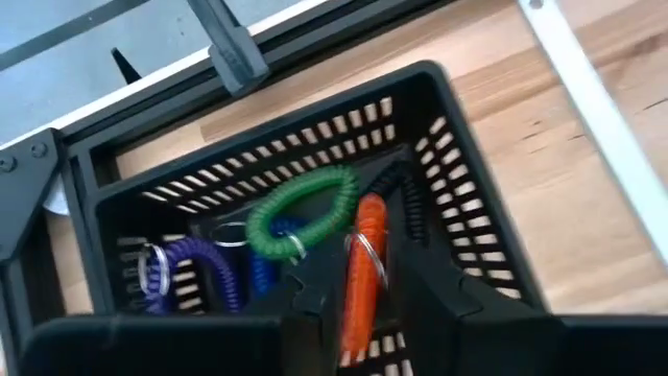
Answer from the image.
**I wonder if point 641,40 is further away from the camera than the black bin seen at 458,179. True or false?**
true

**Between point 333,116 and point 303,98, which is further from where the shot was taken?**
point 303,98

**Give me the depth of point 151,162. Give it in cm. No need to be exact.**
21 cm

